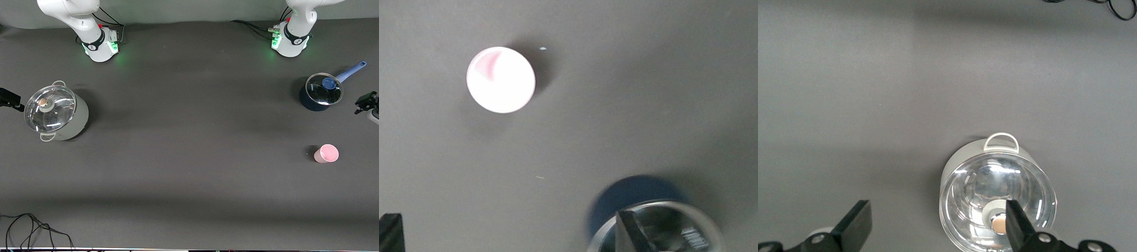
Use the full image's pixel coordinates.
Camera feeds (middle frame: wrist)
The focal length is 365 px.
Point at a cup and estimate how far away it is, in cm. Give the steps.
Position in the image: (500, 80)
Endpoints: (466, 79), (535, 79)
Apparent size = 535 - 466 = 69 px
Physical size ≈ 8.0 cm
Distance = focal length * physical size / apparent size = 365 * 8.0 / 69 = 42.3 cm
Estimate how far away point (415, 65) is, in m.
0.50
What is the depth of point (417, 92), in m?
0.51
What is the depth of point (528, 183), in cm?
53.6
